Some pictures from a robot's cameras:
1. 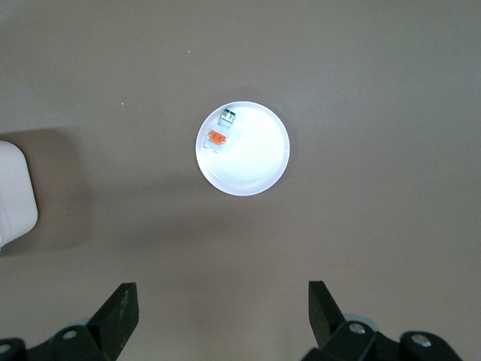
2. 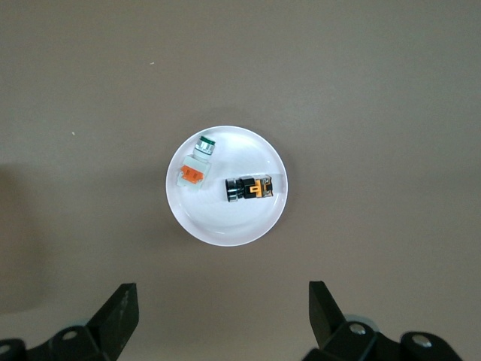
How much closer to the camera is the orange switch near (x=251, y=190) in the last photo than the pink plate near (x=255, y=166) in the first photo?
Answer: 0.170 m
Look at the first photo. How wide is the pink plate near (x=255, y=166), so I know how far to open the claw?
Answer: 0.185 m
